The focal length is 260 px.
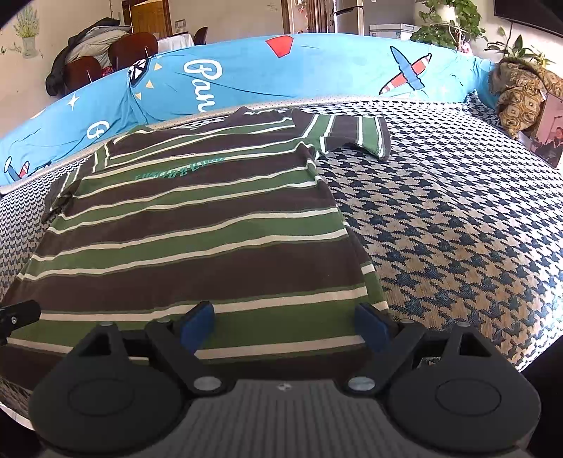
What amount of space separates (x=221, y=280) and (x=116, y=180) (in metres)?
0.283

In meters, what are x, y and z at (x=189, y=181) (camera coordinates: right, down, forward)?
(-0.115, -0.077, 0.300)

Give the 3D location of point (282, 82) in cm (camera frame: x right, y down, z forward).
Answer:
(-0.3, -35.1, 49.3)

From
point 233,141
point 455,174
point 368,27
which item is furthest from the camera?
point 368,27

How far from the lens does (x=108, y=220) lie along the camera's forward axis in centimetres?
26.2

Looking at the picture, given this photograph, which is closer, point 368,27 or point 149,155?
point 149,155

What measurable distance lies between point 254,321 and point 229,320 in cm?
1.6

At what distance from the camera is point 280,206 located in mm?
236

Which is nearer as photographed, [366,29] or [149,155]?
[149,155]

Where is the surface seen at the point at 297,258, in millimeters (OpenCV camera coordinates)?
(10, 9, 189)

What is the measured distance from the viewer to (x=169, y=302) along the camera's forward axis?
0.171 meters

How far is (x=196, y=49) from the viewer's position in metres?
0.443

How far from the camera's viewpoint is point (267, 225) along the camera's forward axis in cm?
21.5

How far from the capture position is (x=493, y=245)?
0.182 m

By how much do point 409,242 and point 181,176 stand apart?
10.91 inches

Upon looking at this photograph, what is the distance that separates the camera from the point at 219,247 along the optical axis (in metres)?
0.205

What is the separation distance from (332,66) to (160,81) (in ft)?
1.268

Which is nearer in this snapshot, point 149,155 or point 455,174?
point 455,174

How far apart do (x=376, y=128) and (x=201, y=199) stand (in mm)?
292

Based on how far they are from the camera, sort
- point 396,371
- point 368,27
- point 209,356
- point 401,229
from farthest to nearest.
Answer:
point 368,27, point 401,229, point 209,356, point 396,371

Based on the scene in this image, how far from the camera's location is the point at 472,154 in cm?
30.8

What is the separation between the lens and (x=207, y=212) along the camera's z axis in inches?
9.75

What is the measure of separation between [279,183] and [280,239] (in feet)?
0.312
